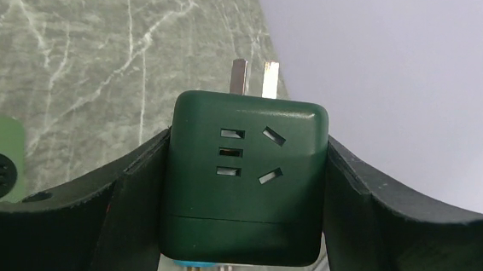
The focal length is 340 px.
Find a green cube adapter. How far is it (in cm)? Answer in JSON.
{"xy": [241, 207], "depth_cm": 10.9}
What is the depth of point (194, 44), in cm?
53.1
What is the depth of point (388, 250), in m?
0.066
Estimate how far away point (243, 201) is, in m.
0.109
